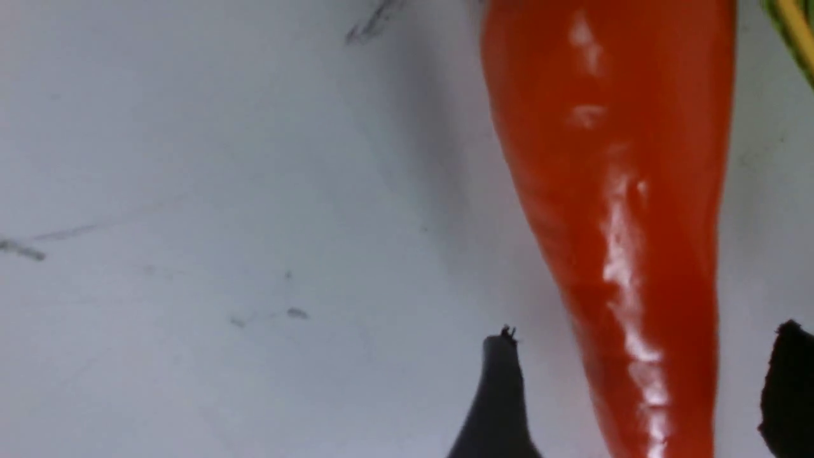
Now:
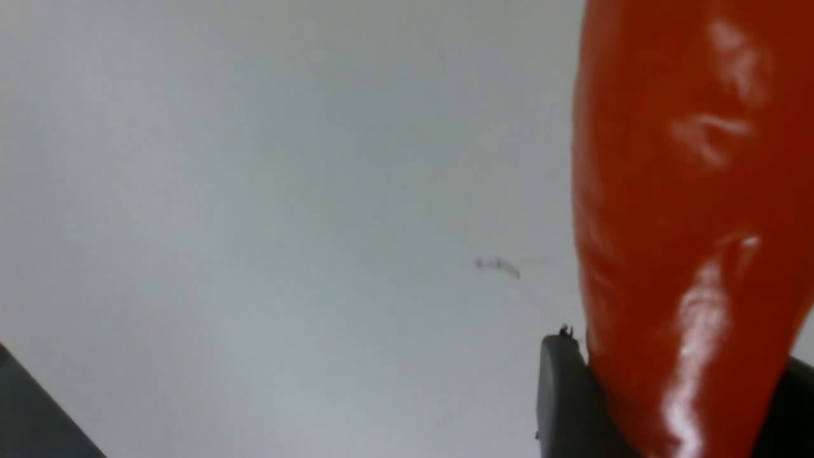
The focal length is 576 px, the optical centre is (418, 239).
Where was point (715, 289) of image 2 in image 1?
moved
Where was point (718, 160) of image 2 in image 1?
moved
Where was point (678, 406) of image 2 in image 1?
moved
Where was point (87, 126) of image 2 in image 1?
out of view
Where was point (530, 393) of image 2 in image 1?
[142, 444]
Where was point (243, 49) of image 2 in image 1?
out of view
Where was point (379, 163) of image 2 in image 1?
out of view
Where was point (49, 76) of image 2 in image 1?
out of view
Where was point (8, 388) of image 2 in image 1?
out of view
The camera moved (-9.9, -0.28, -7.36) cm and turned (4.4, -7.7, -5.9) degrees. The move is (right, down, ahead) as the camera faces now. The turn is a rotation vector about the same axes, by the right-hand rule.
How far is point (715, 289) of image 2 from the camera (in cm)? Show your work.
Match in image 1: it moved, so can't triangulate
Estimated depth ~ 8.0 cm
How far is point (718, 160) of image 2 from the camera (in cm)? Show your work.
Match in image 1: it moved, so can't triangulate
Estimated depth ~ 7.1 cm
